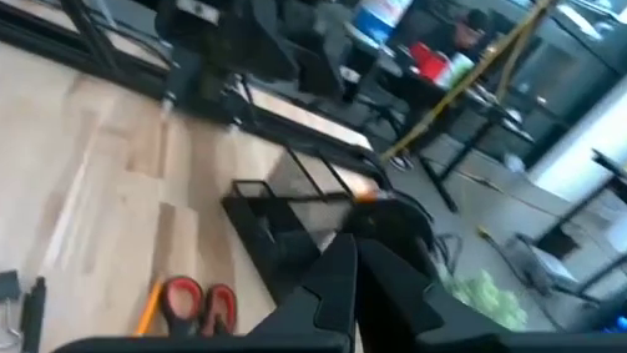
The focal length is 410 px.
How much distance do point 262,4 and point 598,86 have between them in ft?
17.070

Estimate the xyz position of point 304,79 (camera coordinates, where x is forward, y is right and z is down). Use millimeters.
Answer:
(305, -6, -73)

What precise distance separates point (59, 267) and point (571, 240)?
3.574 metres

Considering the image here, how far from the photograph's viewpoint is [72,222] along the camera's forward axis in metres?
0.375

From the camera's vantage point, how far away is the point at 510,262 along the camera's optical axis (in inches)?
118.18

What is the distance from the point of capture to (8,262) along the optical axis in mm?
317

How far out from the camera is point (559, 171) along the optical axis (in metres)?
4.641

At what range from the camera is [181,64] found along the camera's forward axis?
645 millimetres

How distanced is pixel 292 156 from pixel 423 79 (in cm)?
223.3

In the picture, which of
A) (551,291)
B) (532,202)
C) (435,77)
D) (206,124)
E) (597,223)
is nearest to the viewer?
(206,124)

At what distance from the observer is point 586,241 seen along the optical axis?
3.175 m

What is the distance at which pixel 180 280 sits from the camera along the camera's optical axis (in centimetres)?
37.7

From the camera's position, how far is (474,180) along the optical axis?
4053mm

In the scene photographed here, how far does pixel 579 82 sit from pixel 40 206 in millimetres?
5130

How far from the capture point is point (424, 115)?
278.2 centimetres

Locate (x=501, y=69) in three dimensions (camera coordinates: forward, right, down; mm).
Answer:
(3160, 1494, -851)

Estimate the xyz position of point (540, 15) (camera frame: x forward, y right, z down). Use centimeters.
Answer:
(338.3, 193.7, -137.4)

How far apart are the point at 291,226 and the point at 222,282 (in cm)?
11.7

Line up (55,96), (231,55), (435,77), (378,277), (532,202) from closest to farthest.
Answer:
1. (378,277)
2. (231,55)
3. (55,96)
4. (435,77)
5. (532,202)

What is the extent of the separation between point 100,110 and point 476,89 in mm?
2860

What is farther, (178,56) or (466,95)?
(466,95)

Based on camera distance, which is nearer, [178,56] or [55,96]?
[55,96]
